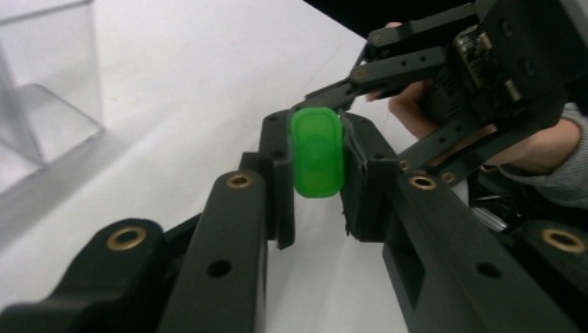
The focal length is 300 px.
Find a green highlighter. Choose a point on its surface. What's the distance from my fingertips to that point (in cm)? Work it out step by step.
Where the fingertips would meet: at (307, 153), depth ≈ 10.8 cm
Green highlighter: at (316, 128), depth ≈ 10.1 cm
Forward = object depth - fingertip depth = 10.1 - 10.8 = -0.7 cm
Right of the fingertips ≈ 0.3 cm
Down from the fingertips ≈ -0.8 cm
Distance = sqrt(forward^2 + right^2 + down^2) = sqrt((-0.7)^2 + 0.3^2 + (-0.8)^2) = 1.1 cm
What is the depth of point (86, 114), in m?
0.173
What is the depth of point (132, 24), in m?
0.264
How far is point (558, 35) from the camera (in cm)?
11.6
